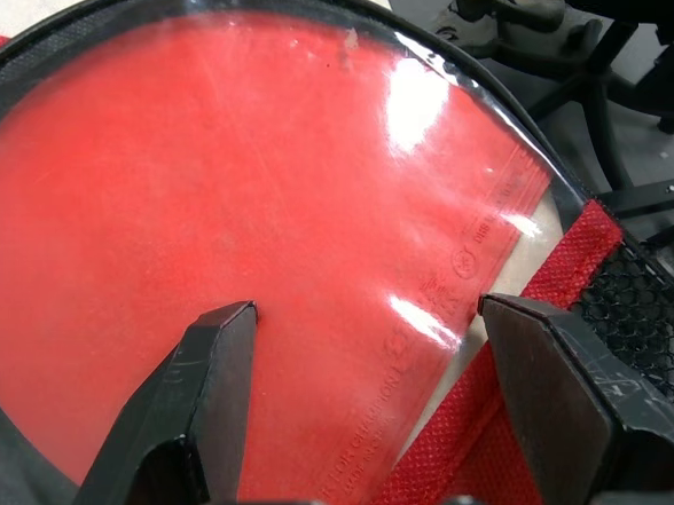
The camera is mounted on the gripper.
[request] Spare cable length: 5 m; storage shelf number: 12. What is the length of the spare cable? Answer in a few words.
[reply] 5 m
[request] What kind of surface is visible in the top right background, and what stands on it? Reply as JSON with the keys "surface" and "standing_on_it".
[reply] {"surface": "grey floor", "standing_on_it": "black chair base"}
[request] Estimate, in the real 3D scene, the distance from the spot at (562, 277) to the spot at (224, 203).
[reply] Straight line: 9.2 cm.
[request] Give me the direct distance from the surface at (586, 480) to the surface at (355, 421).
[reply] Straight line: 5.1 cm.
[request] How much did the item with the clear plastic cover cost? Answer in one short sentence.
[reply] I can't tell its price from the photo.
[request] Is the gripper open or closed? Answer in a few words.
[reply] It is open.
